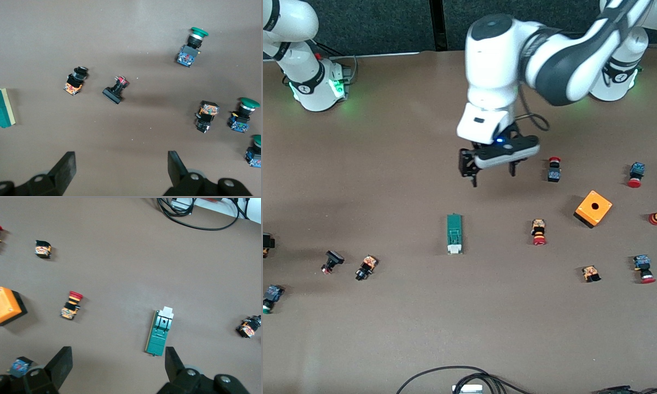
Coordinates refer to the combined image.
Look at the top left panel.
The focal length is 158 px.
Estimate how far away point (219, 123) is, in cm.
40.4
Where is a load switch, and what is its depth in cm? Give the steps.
Position in the image: (115, 90)
Opposite edges: (109, 99), (126, 81)
Size in the image = √((126 - 109)² + (99 - 81)²) = 25 px
Actual size ≈ 6.3 cm
Depth = focal length · actual size / size in the image = 158 · 6.3 / 25 = 39.8 cm
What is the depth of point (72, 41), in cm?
39.8
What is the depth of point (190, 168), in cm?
46.5
